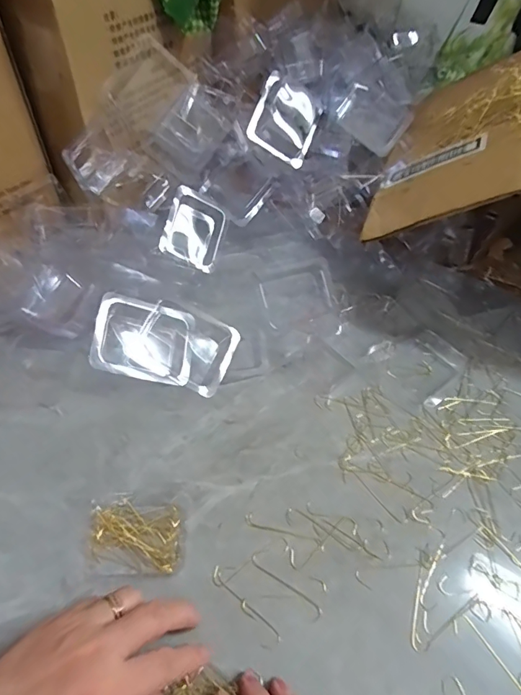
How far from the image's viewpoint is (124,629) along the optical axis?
0.25 m

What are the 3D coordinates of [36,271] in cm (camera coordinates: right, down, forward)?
(-24.2, -8.2, 46.7)

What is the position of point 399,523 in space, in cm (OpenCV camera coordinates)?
(11.5, 14.6, 35.8)

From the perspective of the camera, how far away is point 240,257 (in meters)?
0.56

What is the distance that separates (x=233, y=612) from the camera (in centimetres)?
31.2

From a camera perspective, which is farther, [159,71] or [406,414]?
[159,71]

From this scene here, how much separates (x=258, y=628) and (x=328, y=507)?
104mm

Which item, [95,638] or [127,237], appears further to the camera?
[127,237]

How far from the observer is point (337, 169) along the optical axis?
1.895ft

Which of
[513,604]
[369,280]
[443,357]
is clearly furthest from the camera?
[369,280]

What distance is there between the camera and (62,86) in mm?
475

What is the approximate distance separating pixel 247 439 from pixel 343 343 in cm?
16.2

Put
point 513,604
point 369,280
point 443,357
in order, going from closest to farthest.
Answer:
point 513,604 → point 443,357 → point 369,280

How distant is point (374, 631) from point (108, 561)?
7.90 inches

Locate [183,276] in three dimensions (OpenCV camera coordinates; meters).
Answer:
(-0.089, -0.082, 0.500)

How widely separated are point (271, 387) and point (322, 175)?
0.32 m

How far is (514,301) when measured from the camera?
1.796 feet

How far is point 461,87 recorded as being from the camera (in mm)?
584

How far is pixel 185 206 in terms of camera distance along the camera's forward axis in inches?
21.67

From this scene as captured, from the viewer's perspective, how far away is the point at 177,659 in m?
0.27

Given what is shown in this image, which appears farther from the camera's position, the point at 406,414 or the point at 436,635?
the point at 406,414

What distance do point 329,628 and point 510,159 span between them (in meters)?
0.44

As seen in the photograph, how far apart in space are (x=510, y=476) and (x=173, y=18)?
62.8cm
